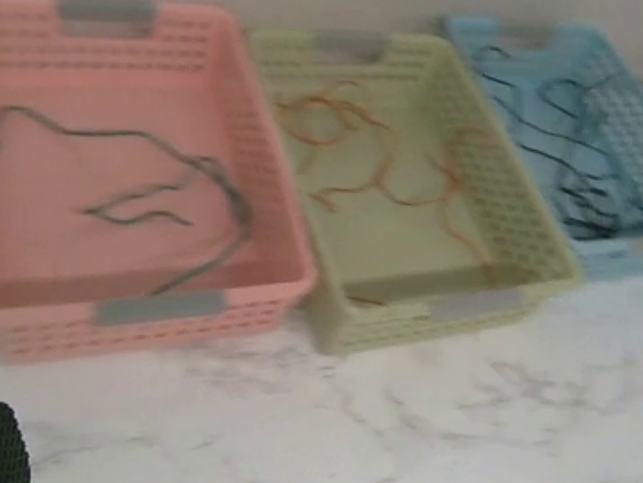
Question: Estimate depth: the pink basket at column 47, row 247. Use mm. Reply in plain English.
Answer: It's about 525 mm away.

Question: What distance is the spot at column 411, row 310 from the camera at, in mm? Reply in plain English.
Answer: Its depth is about 485 mm.

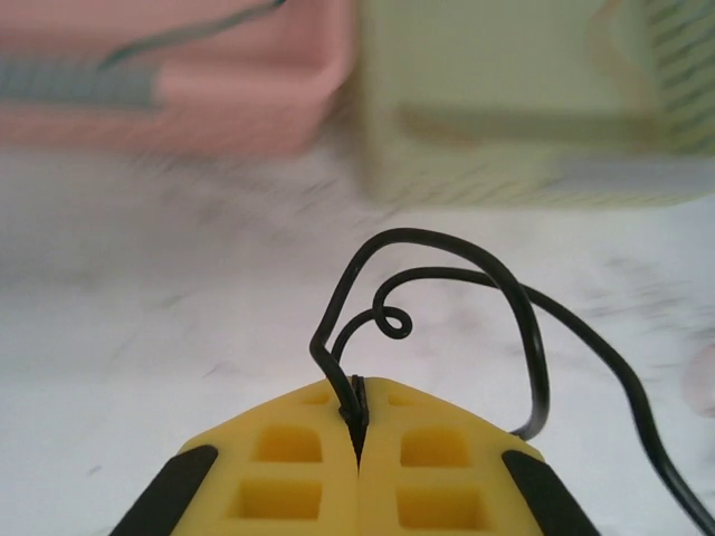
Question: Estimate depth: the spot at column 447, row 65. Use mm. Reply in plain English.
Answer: It's about 256 mm away.

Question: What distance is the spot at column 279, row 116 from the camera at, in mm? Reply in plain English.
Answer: Its depth is about 180 mm.

